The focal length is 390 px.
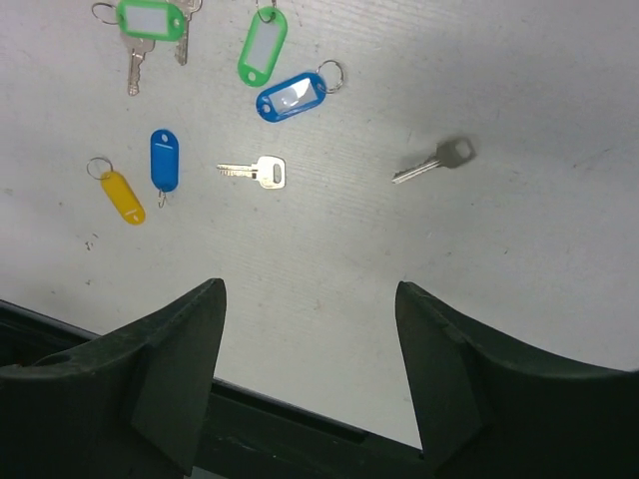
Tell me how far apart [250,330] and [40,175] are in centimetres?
22.5

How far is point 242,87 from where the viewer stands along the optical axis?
0.263m

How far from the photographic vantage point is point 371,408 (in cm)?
36.7

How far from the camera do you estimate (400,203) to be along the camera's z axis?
0.900 feet

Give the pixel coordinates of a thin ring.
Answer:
[98,166]

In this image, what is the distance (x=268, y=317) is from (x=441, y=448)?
0.259 metres

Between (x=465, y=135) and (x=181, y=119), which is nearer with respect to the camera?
(x=465, y=135)

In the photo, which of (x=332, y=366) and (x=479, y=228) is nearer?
(x=479, y=228)

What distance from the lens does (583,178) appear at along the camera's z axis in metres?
0.242

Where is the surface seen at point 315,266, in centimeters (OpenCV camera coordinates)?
(-0.2, 2.3, 31.2)

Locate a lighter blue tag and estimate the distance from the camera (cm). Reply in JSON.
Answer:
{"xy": [292, 96], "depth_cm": 25.7}

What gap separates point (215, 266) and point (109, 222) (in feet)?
0.331

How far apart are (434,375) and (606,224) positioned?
0.218 meters

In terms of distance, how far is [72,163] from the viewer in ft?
1.048

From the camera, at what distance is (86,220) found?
13.48 inches

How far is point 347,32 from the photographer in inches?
9.26

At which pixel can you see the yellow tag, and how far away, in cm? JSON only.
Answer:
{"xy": [124, 196], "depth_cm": 31.9}

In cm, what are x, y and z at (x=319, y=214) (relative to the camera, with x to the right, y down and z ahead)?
(0.2, -1.8, 29.1)

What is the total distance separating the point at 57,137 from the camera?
31.1cm

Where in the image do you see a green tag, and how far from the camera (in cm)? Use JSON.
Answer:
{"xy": [262, 45], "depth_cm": 24.8}
